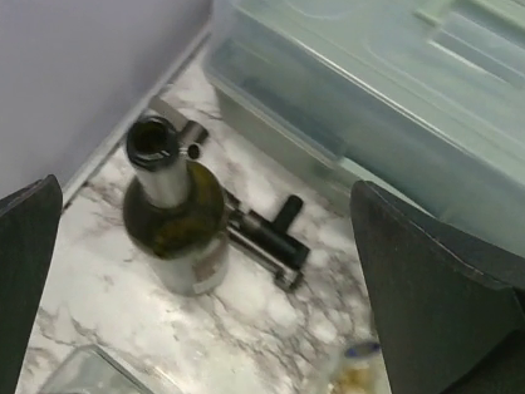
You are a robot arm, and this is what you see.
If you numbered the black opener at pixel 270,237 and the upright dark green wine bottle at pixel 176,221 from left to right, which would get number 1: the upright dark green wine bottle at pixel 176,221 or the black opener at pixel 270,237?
the upright dark green wine bottle
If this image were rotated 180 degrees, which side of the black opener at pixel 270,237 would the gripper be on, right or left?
right
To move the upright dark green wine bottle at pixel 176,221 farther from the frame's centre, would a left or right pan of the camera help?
right
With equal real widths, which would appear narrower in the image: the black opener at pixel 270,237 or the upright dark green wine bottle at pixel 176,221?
the black opener
